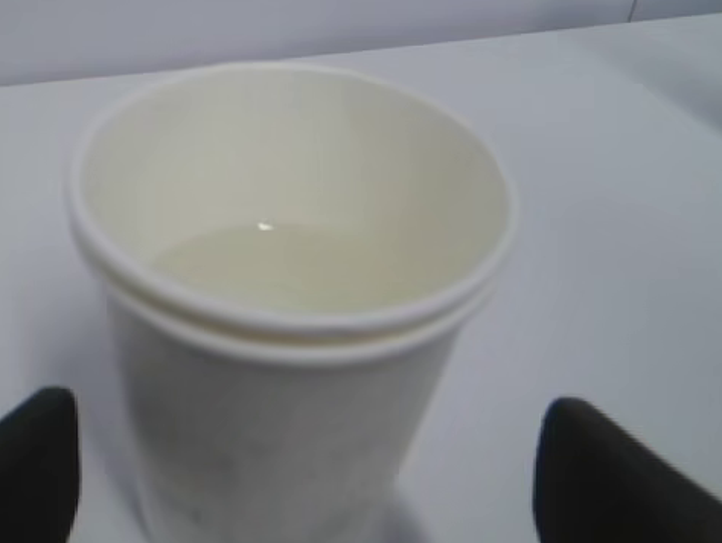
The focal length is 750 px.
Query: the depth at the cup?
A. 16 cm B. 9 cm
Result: A.
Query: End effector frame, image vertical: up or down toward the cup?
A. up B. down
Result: A.
